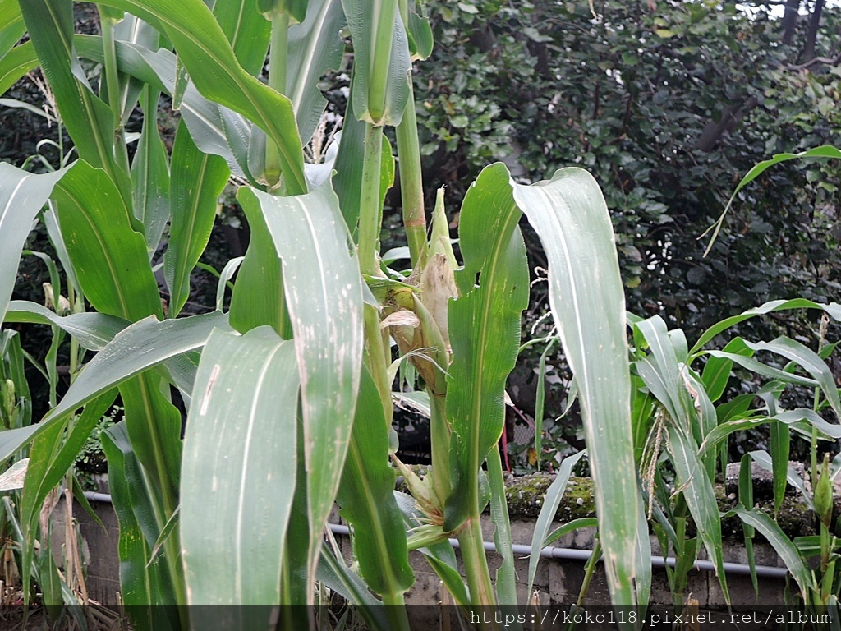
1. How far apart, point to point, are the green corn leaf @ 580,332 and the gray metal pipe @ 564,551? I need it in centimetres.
Roughly 110 cm.
